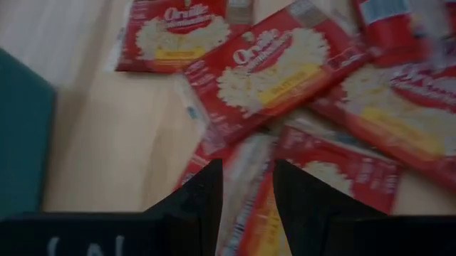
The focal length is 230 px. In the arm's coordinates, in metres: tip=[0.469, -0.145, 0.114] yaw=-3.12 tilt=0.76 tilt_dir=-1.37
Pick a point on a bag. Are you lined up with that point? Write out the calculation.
Bag: pixel (246, 163)
Where the gripper would land if lowered straight down: (261, 197)
Offset right in the image ≈ -0.013 m
Offset up in the image ≈ 0.030 m
Image right, in the arm's axes = (cos(yaw), sin(yaw)) = (cos(-3.12), sin(-3.12)) = (-1.000, -0.022)
Image up, in the arm's axes = (-sin(yaw), cos(yaw)) = (0.022, -1.000)
Move = offset right × image right + offset up × image up = -0.013 × (-1.000, -0.022) + 0.030 × (0.022, -1.000) = (0.014, -0.030) m
Goal = tip + move = (0.469, -0.145) + (0.014, -0.030) = (0.483, -0.175) m
Distance to move = √(0.014² + (-0.030)²) = 0.033 m
Lined up (within 0.02 m)? 0.033 ≥ 0.02, so no
